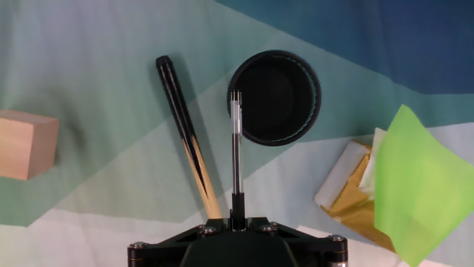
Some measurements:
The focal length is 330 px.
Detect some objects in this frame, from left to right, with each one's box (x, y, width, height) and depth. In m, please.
wooden block: [0, 110, 59, 69]; 0.341 m
black and wooden stick: [156, 56, 65, 163]; 0.383 m
black pen holder cup: [227, 50, 94, 96]; 0.410 m
gold foil packet: [321, 153, 74, 99]; 0.383 m
green paper sheet: [375, 105, 99, 162]; 0.384 m

